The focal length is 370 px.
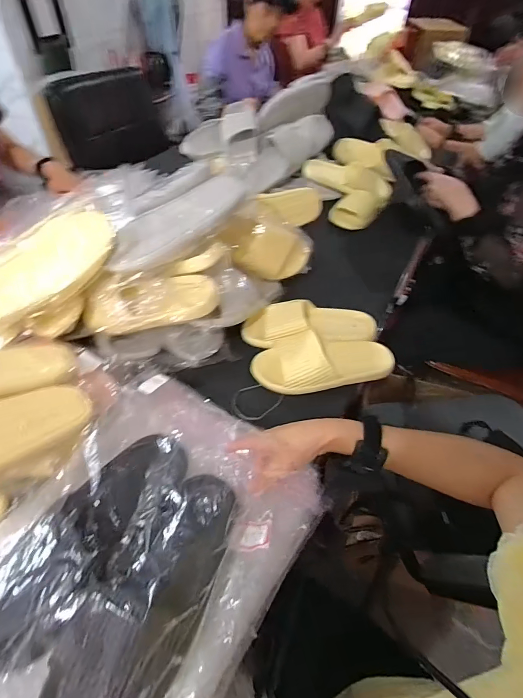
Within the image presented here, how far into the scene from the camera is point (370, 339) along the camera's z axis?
28.38 inches

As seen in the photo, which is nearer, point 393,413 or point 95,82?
point 393,413

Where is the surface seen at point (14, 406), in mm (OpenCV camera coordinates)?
(-319, 74, 483)

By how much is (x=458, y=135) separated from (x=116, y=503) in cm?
216.2

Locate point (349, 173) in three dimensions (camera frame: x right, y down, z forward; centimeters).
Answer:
(26.6, -53.1, 113.0)

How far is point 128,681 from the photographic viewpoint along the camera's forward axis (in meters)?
0.335

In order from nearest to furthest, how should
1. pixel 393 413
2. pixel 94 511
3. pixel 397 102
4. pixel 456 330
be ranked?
pixel 94 511 → pixel 393 413 → pixel 456 330 → pixel 397 102

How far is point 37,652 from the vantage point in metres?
0.326

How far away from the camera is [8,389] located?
495 millimetres

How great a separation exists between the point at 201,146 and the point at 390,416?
1.030m

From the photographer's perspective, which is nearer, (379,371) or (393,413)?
(379,371)

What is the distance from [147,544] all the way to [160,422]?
199 mm

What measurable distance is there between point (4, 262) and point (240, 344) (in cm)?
40.9

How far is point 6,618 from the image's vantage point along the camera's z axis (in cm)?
33.6

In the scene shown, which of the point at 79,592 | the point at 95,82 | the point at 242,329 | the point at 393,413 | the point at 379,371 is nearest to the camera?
the point at 79,592

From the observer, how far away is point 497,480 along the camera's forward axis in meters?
0.392

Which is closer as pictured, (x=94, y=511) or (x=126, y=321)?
(x=94, y=511)

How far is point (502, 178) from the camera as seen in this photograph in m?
1.054

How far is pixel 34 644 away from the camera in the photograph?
327 mm

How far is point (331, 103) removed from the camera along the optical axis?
1309 mm

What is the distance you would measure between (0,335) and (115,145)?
1.590 meters

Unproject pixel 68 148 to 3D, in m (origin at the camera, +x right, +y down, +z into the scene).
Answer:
(-0.864, -0.894, 1.670)

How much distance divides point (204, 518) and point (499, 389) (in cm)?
107.6
